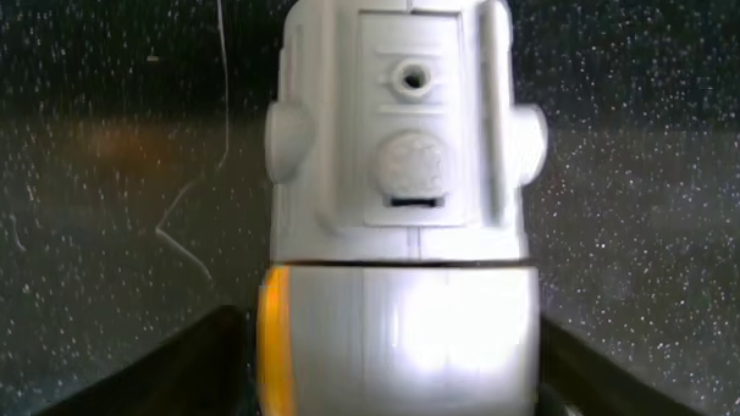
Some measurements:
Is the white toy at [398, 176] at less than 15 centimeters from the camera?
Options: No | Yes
Yes
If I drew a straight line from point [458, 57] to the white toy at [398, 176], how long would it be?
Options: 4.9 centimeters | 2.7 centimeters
2.7 centimeters
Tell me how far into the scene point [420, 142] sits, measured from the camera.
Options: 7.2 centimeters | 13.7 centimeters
7.2 centimeters
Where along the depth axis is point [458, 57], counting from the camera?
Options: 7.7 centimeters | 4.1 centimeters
7.7 centimeters
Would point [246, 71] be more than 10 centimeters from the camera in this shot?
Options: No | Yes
Yes
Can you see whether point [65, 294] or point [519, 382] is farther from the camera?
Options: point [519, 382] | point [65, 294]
point [65, 294]
